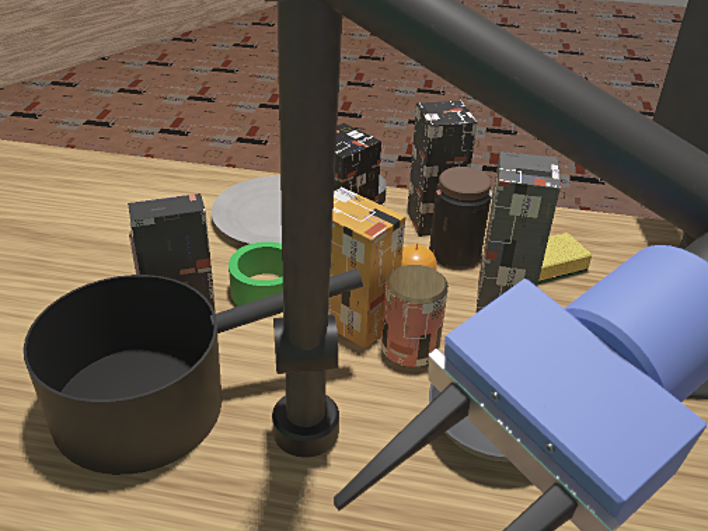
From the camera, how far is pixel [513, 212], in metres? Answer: 0.918m
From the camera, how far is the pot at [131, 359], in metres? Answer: 0.921m
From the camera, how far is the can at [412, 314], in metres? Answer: 0.876m
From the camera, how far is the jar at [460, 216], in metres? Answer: 1.039m
